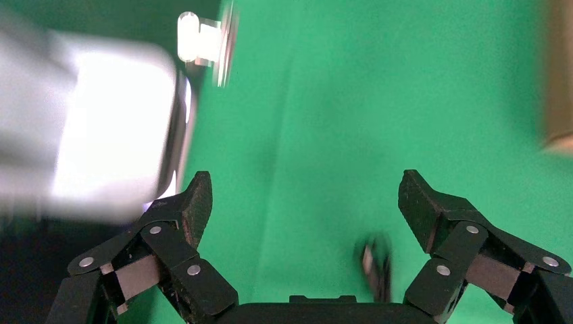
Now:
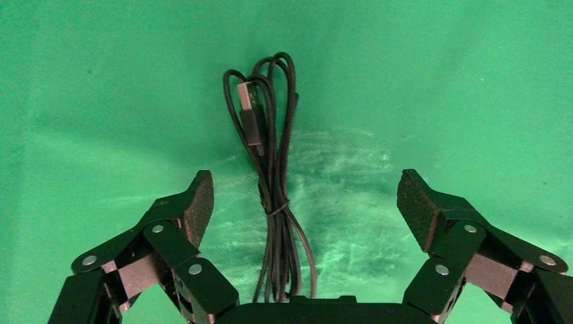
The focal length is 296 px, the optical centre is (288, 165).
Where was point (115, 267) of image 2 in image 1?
on the gripper
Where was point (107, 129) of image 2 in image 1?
[288, 259]
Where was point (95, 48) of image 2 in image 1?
[282, 219]
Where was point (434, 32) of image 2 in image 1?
[449, 190]
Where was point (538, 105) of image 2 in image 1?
[521, 221]
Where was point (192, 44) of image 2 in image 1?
[327, 212]
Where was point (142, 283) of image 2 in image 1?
on the gripper
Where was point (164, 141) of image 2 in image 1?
[316, 263]
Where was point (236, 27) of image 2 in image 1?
[348, 201]
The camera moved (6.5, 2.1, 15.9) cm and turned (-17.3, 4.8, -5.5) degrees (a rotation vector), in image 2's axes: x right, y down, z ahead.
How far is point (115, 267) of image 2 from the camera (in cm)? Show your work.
In image 1: it moves with the camera, so can't triangulate
Depth by eye ≈ 8.9 cm
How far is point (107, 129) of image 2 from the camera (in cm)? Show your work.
In image 1: (288, 259)
Lens distortion: small
Without the rotation = (288, 259) rotated by (17.3, -4.8, 5.5) degrees = (259, 165)
Disparity in x = 259 − 107 = 152 px
Pixels from centre = 259 − 288 = -29 px
Depth = (focal length × move right − pixels from centre × move ahead) / disparity = (296 × 6.5 − (-29) × 15.9) / 152 = (1924 − (-461.1)) / 152 = 2385.1 / 152 = 15.7 cm
